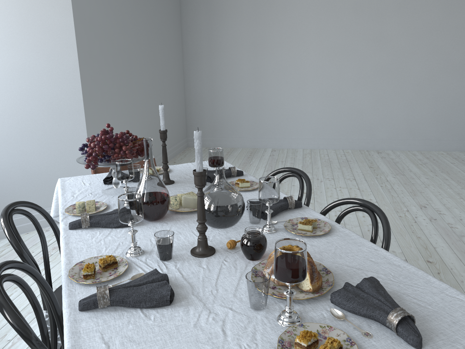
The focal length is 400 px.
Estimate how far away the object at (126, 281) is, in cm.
123.0
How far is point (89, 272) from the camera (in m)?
1.253
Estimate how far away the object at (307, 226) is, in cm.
157.9
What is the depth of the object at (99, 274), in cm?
130.1
